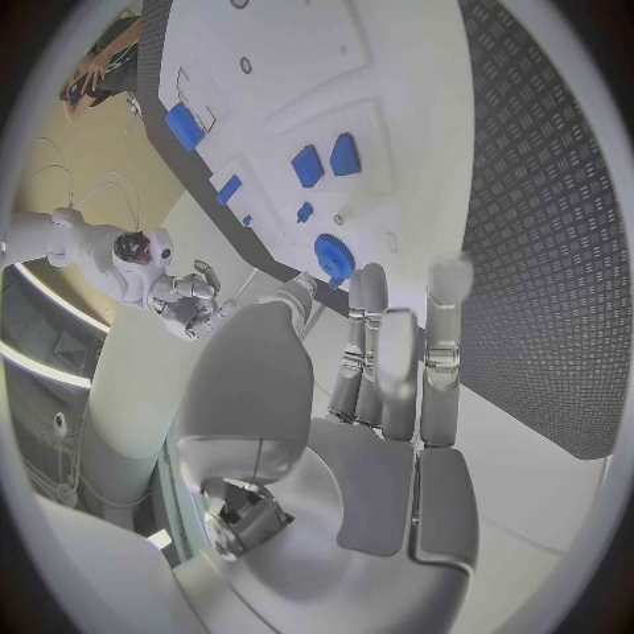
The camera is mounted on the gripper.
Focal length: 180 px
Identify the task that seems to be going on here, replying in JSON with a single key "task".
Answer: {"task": "handling or sorting blue parts on a white table"}
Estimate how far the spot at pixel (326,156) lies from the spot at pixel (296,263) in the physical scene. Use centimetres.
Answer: 23.6
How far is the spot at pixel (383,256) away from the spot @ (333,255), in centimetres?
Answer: 6.5
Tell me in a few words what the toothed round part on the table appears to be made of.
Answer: Blue plastic
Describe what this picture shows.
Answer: A wide-angle wrist view shows a robotic hand reaching toward a white surface with several blue parts on it, with another robot hand and arm off to the left.
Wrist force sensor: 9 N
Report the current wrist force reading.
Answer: The wrist force sensor reads 9 N.
